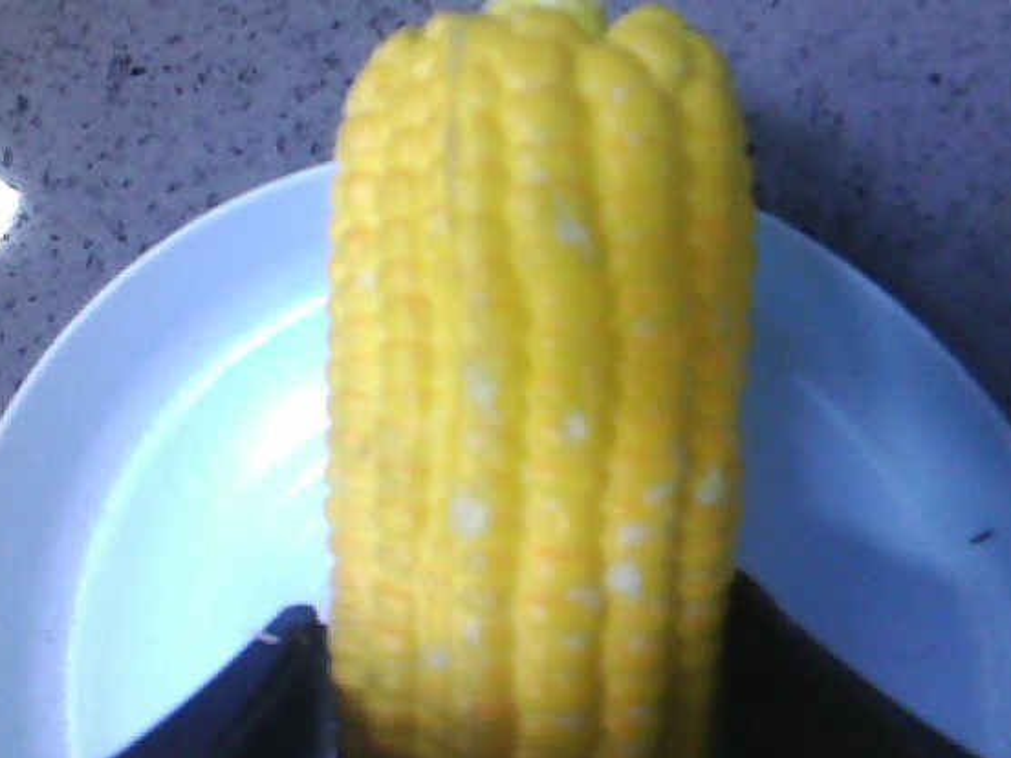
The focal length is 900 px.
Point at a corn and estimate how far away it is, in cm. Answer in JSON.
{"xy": [544, 224], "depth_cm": 9.3}
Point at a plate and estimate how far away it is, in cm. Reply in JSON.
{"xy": [141, 522], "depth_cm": 16.8}
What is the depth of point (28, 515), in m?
0.162
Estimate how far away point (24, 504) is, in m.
0.162
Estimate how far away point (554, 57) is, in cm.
9.7
